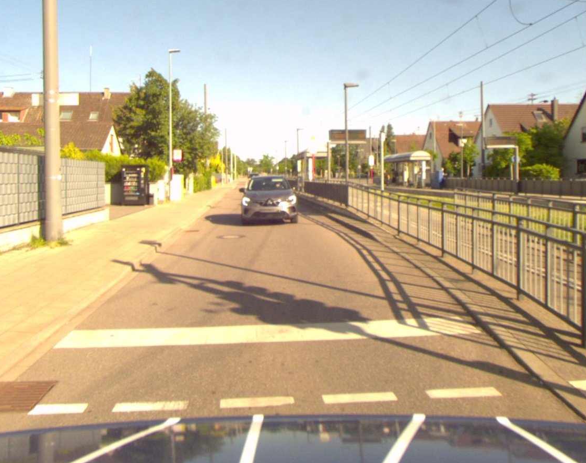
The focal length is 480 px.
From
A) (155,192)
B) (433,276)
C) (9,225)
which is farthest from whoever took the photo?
(155,192)

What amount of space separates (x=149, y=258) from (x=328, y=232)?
565 centimetres

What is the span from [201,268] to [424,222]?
436 cm

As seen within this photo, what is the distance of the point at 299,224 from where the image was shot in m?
15.9

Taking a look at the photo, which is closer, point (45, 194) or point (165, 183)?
point (45, 194)

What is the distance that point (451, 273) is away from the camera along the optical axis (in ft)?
25.8

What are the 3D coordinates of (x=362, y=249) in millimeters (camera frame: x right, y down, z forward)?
(1421, 349, 10407)

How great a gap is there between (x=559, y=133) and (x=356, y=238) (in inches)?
1523

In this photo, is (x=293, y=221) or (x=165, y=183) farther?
(x=165, y=183)

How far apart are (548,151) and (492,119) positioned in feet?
55.0

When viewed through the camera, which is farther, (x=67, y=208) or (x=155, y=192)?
(x=155, y=192)

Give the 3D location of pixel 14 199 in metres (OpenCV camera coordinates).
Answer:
(-5.56, -0.63, 9.02)

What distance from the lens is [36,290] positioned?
679cm

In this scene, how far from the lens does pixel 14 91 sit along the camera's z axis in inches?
1855

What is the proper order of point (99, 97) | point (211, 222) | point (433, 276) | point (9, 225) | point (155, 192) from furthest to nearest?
point (99, 97), point (155, 192), point (211, 222), point (9, 225), point (433, 276)

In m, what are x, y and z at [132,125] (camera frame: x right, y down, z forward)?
(-12.76, -8.35, 35.94)

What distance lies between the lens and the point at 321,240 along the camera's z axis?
472 inches

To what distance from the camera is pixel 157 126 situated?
117 feet

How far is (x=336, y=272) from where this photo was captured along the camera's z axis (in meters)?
8.22

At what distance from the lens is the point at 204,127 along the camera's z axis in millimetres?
35869

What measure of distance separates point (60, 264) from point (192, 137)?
27.7m

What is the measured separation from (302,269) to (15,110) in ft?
154

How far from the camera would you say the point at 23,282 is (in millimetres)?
7165
